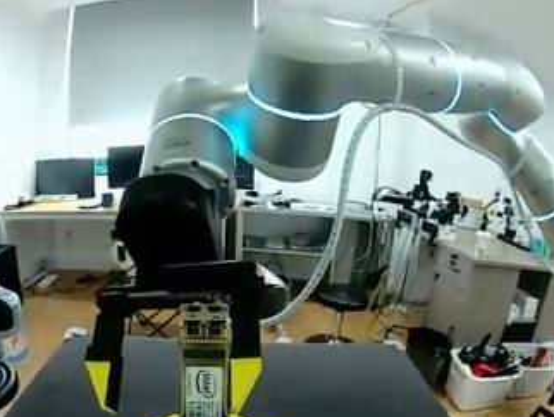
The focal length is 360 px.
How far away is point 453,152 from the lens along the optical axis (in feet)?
9.851

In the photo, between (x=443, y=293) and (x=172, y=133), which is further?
(x=443, y=293)

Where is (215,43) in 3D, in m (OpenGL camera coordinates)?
(-0.441, 1.408, -2.821)

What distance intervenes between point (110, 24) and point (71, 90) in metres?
0.704

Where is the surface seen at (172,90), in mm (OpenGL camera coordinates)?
(-115, 143, -402)

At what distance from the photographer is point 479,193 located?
303.4 cm

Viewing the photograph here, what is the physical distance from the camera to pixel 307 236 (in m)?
2.903

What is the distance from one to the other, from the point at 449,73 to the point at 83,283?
314.7 cm

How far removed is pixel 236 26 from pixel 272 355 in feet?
9.405

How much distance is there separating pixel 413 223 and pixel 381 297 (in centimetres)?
72.3

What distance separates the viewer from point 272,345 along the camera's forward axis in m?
0.655

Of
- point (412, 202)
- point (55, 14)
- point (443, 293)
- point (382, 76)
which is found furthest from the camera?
point (55, 14)

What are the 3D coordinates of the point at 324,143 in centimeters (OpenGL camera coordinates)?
(5.0, 6.7, -37.1)

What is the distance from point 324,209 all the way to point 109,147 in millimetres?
1769

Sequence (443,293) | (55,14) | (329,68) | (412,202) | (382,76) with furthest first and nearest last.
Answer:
(55,14) > (412,202) > (443,293) > (382,76) > (329,68)

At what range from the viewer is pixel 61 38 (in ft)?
8.841

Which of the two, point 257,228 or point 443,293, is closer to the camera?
point 443,293

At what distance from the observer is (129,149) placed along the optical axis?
2722 millimetres

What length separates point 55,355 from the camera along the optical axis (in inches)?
20.37

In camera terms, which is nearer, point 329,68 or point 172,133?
point 329,68

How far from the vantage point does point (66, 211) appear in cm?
228.4

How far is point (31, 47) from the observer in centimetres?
254.7

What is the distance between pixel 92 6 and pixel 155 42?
78.6 centimetres
